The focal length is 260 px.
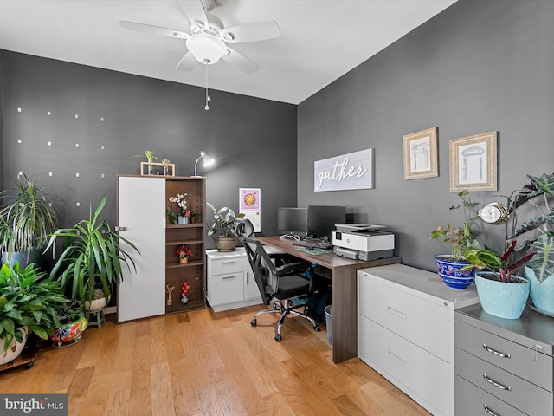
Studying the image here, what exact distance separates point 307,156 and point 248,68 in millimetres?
1675

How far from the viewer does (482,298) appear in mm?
1379

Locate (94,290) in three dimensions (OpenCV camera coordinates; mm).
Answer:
(-1856, 842, 2637)

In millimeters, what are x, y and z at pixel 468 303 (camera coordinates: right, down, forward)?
(1089, 543, 1471)

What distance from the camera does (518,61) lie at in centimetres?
161

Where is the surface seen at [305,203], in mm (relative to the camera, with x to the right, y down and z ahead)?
(428, -70, 3824)

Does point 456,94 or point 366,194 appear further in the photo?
point 366,194

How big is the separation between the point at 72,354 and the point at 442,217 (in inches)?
126

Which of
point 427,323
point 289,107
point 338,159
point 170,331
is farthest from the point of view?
point 289,107

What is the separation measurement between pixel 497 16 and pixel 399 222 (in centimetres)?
158

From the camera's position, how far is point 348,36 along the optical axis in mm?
2307

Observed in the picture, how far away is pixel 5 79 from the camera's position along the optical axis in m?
2.55

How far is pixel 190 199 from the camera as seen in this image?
10.8 feet

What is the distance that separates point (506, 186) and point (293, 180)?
2.63 metres

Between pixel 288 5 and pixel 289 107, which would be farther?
pixel 289 107

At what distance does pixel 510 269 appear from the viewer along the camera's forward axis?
1.33 m

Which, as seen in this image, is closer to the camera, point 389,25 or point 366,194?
point 389,25

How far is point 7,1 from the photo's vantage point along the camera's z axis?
6.27 ft

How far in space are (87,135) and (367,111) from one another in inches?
120

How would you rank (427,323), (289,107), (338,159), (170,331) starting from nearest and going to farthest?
(427,323)
(170,331)
(338,159)
(289,107)

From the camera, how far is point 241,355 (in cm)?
213

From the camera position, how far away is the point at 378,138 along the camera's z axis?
2.61m

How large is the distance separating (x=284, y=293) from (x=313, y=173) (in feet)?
6.07
